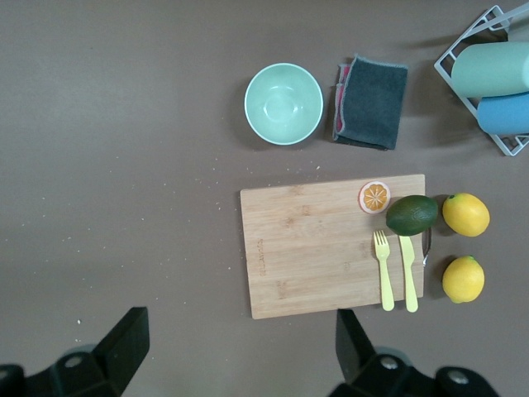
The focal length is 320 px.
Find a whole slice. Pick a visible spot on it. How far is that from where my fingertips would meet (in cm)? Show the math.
Where the fingertips would meet: at (245, 316), depth ≈ 16.4 cm
Whole slice: at (374, 198), depth ≈ 55.9 cm
Forward = object depth - fingertip depth = 55.9 - 16.4 = 39.5 cm
Right of the fingertips ≈ 19.9 cm
Down from the fingertips ≈ -6.3 cm
Distance = sqrt(forward^2 + right^2 + down^2) = sqrt(39.5^2 + 19.9^2 + (-6.3)^2) = 44.7 cm
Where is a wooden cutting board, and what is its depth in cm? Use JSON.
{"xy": [311, 260], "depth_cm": 57.1}
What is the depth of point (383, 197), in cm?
56.0
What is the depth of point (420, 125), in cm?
56.5
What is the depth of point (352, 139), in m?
0.522
